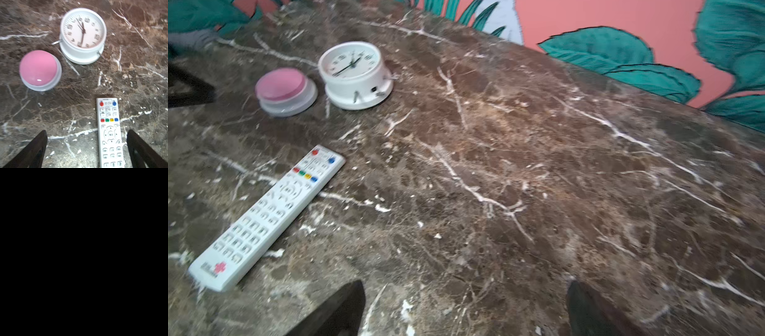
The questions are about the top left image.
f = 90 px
Q: Where do I need to move, side to side and up and down, to be pointing at the clock at <83, 33> (cm)? Round it.
A: 0 centimeters to the left and 8 centimeters up
Q: Please give the horizontal and the vertical move that line up the jaws with the pink button at <38, 67>. Use cm. Round it.
A: 9 centimeters to the left and 2 centimeters up
Q: Is the remote at <110, 133> left or right of the gripper, and by how much (cm)? Round it.
A: 5 centimeters to the right
Q: After a 30 centimeters push forward along its pointing axis, is the end effector still shy of the pink button at <38, 67>?
A: no
